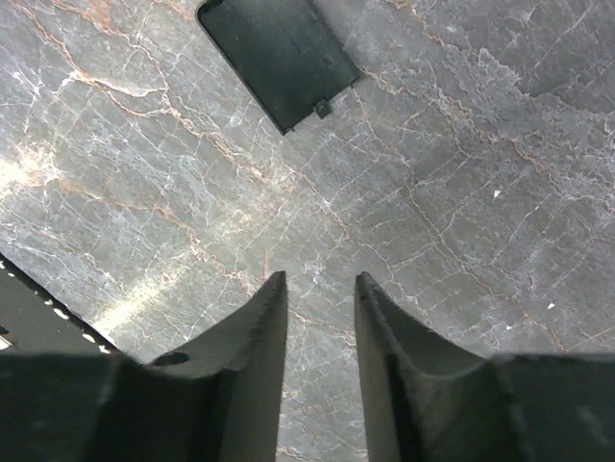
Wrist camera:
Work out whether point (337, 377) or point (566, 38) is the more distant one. Probably point (337, 377).
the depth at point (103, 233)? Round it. It's about 8 inches away.
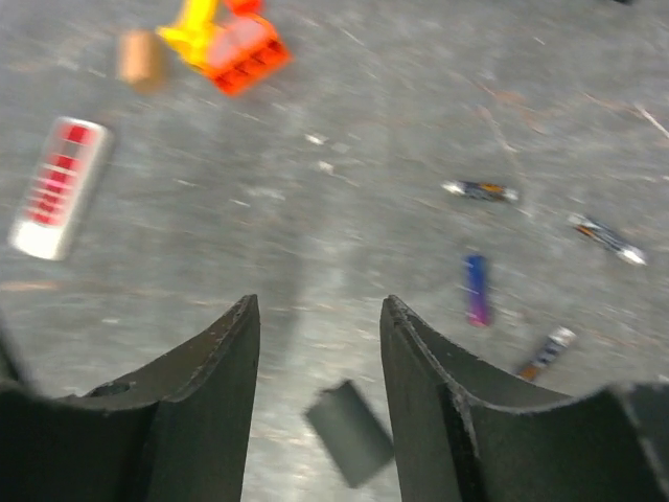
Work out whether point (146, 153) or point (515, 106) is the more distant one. Probably point (146, 153).
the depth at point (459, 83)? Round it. It's about 12 inches away.
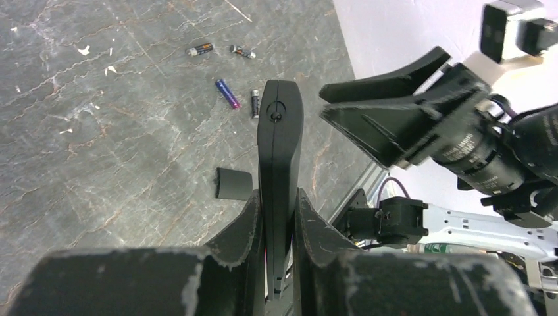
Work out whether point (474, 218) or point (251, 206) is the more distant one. Probably point (474, 218).
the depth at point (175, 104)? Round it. It's about 13 inches away.
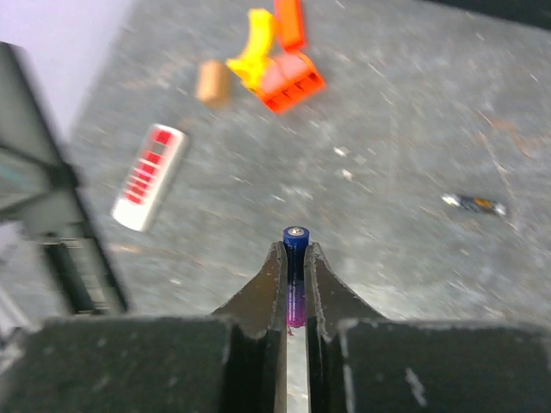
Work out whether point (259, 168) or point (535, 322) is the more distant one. Probably point (259, 168).
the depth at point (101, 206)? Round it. It's about 21 inches away.
